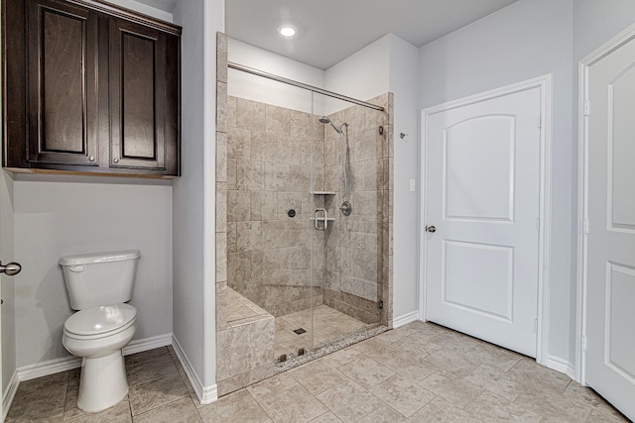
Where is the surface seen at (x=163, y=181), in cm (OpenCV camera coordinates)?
(-121, -23, 256)

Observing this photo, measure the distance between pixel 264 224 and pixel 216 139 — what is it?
980 millimetres

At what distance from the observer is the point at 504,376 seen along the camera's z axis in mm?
2168

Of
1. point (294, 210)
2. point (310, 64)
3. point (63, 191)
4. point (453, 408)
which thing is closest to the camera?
point (453, 408)

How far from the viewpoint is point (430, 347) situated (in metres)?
2.58

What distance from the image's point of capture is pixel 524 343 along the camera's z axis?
244cm

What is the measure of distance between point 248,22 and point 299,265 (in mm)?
2109

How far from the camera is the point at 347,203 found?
3.05 meters

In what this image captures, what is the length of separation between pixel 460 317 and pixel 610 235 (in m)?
1.32

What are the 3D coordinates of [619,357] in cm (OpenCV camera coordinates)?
(167, 81, 181)

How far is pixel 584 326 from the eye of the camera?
2053mm

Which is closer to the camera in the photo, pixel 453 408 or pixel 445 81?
pixel 453 408

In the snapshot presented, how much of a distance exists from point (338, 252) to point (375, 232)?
391mm

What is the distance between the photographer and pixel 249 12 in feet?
8.50

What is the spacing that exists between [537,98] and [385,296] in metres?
1.94

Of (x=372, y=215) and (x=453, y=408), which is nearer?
(x=453, y=408)

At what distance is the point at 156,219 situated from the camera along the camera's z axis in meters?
2.54

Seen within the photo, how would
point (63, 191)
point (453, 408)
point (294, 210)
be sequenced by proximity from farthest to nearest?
1. point (294, 210)
2. point (63, 191)
3. point (453, 408)

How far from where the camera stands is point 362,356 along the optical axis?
244 centimetres

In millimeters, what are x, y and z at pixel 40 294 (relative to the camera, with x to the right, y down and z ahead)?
(-1808, 543, 2133)

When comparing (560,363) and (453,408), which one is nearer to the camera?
(453,408)

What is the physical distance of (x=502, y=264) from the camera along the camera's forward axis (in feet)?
8.39

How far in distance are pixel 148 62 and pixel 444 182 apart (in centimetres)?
249
